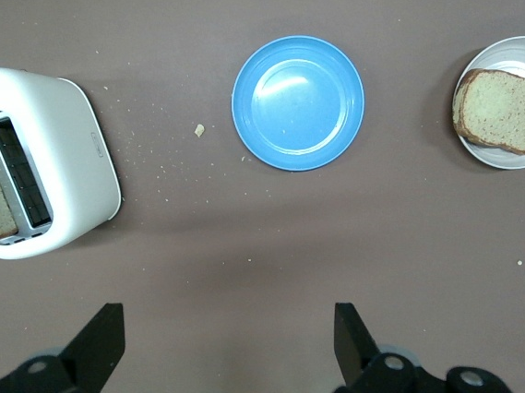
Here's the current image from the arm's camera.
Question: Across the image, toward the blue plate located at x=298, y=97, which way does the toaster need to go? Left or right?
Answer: right

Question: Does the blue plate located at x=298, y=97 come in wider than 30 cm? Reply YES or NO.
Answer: NO.

